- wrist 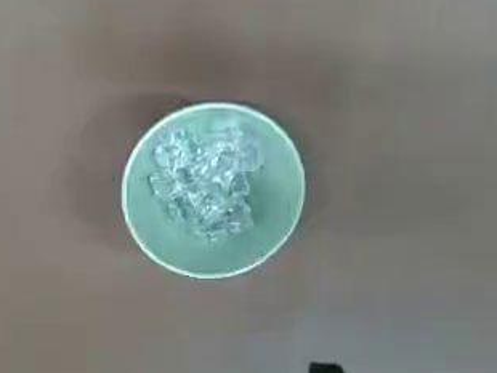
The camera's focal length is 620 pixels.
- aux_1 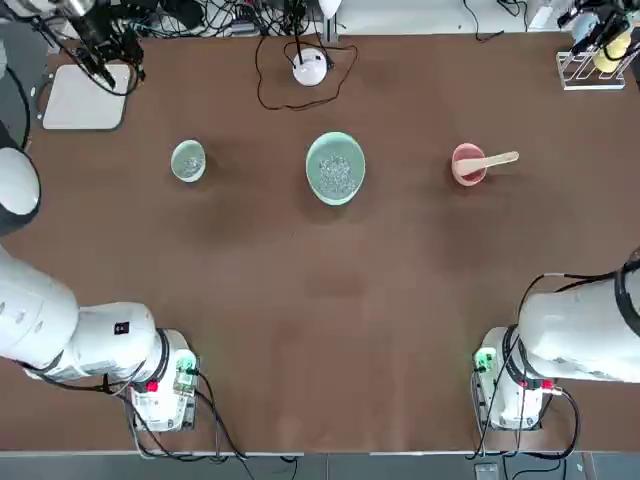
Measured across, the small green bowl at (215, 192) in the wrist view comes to one hundred twenty-three millimetres.
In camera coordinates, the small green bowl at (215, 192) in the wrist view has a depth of four hundred thirty millimetres.
